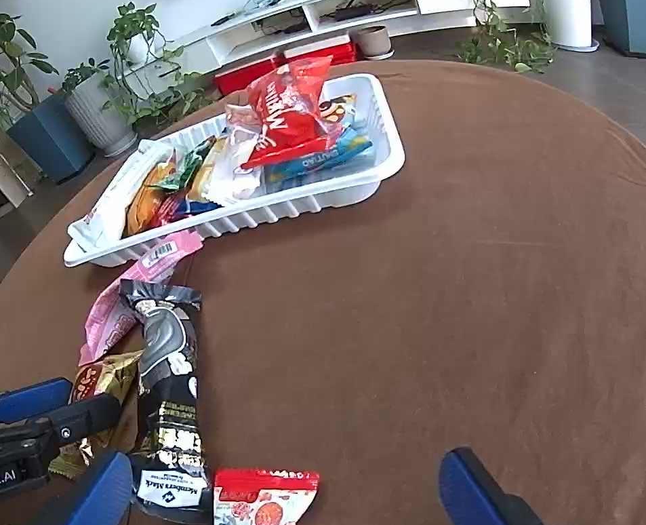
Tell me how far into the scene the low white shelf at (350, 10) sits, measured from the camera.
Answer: around 168 cm
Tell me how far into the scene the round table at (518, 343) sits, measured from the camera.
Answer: around 16 cm
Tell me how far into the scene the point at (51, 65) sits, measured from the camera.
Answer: around 181 cm
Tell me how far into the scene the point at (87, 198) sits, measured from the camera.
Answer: around 48 cm
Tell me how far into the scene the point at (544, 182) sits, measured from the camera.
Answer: around 23 cm
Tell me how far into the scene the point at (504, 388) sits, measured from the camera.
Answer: around 15 cm
